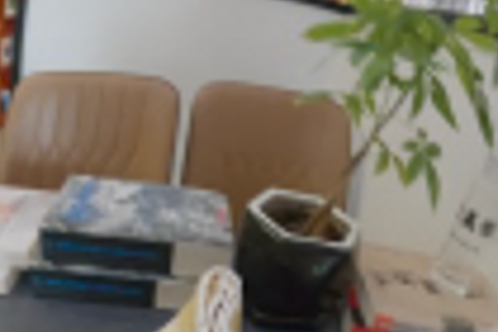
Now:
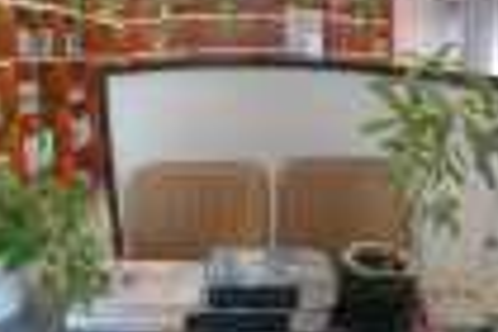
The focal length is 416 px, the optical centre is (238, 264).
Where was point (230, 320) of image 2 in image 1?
[68, 281]
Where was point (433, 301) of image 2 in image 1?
[376, 289]
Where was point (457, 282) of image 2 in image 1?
[410, 266]
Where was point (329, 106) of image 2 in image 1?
[274, 37]
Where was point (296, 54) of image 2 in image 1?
out of view
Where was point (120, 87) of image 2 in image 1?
out of view
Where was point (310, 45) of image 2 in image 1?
out of view
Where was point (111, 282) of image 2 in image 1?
out of view
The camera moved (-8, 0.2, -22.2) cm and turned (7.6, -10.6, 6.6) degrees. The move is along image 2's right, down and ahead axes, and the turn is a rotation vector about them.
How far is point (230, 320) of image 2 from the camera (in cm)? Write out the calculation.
In image 1: (68, 281)
Lens distortion: too large to triangulate
Depth ≈ 65.9 cm
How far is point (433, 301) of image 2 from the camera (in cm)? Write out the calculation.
In image 1: (376, 289)
Lens distortion: too large to triangulate
Depth ≈ 65.1 cm
